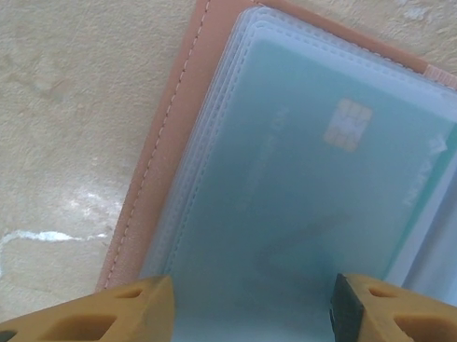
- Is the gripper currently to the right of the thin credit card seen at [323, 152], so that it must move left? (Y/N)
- N
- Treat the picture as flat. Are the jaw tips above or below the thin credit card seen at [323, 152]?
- Below
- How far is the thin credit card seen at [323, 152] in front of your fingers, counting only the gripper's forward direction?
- About 10 mm
